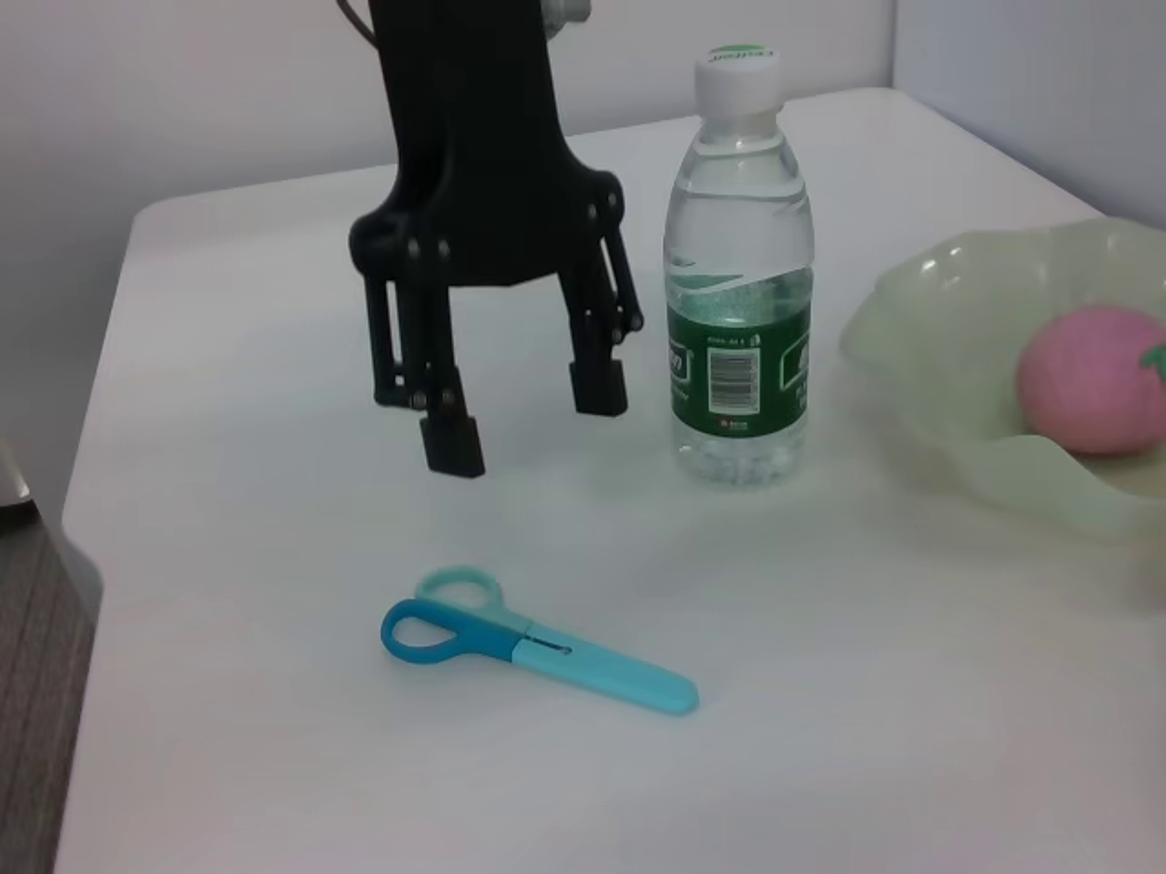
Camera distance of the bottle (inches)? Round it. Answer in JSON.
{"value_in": 17}
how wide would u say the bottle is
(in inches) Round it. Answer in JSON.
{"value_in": 2}
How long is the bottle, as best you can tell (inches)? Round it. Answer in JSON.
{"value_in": 7}
